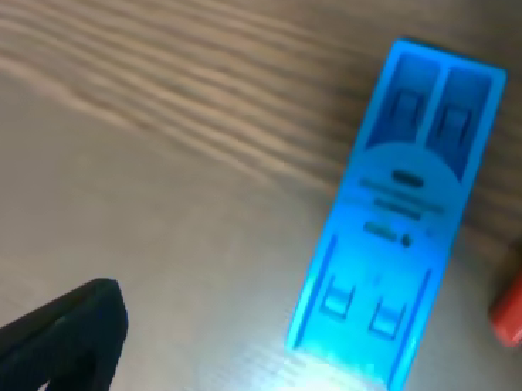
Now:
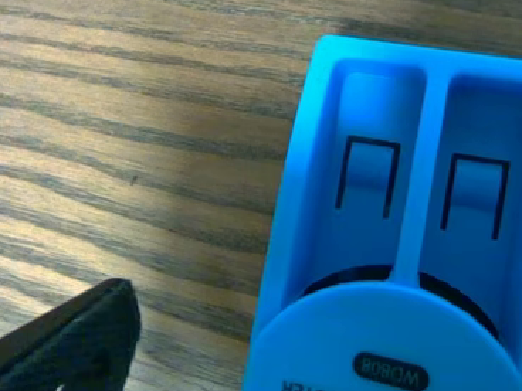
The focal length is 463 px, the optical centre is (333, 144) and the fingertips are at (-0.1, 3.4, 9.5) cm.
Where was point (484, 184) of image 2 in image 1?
[458, 121]
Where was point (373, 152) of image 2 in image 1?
[409, 99]
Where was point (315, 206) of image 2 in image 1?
[380, 122]
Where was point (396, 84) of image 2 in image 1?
[426, 67]
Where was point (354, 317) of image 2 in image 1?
[393, 156]
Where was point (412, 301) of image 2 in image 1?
[418, 151]
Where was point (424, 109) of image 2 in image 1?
[436, 83]
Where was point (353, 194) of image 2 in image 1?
[397, 114]
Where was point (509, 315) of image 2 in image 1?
[457, 170]
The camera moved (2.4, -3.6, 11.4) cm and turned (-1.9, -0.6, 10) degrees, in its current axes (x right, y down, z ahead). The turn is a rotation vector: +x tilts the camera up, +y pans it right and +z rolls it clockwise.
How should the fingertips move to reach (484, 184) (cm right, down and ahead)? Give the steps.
Match in image 1: (458, 121)
Lens distortion: small
Corrected for the turn = (458, 121) rotated by (1.9, 0.6, -10) degrees = (456, 84)
Shift in y = 84 − 184 = -100 px
Pixels from centre = 84 − 144 = -60 px
Depth = (focal length × move down − pixels from centre × move ahead) ÷ shift = (463 × (-3.6) − (-60) × 11.4) ÷ (-100) = (-1666.8 − (-684)) ÷ (-100) = -982.8 ÷ (-100) = 9.8 cm
Right of the camera = (x − centre x) × depth ÷ focal length = (484 − 333) × 9.8 ÷ 463 = 3.2 cm
Down from the camera = (y − centre y) × depth ÷ focal length = (184 − 144) × 9.8 ÷ 463 = 0.8 cm
From the fingertips = (right, down, depth) − fingertips = (3.2, 0.8, 9.8) − (-0.1, 3.4, 9.5) = (3.3, -2.6, 0.3) cm
Between the fingers? no
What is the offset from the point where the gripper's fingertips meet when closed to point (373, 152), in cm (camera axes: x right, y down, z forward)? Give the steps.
Match in image 1: (409, 99)
Lens distortion: small
Corrected for the turn = (409, 99) rotated by (1.9, 0.6, -10) degrees = (404, 70)
Shift in y = 70 − 152 = -82 px
Pixels from centre = 70 − 144 = -74 px
Depth = (focal length × move down − pixels from centre × move ahead) ÷ shift = (463 × (-3.6) − (-74) × 11.4) ÷ (-82) = (-1666.8 − (-843.6)) ÷ (-82) = -823.2 ÷ (-82) = 10.0 cm
Right of the camera = (x − centre x) × depth ÷ focal length = (373 − 333) × 10.0 ÷ 463 = 0.9 cm
Down from the camera = (y − centre y) × depth ÷ focal length = (152 − 144) × 10.0 ÷ 463 = 0.2 cm
From the fingertips = (right, down, depth) − fingertips = (0.9, 0.2, 10.0) − (-0.1, 3.4, 9.5) = (1.0, -3.2, 0.5) cm
Between the fingers? no
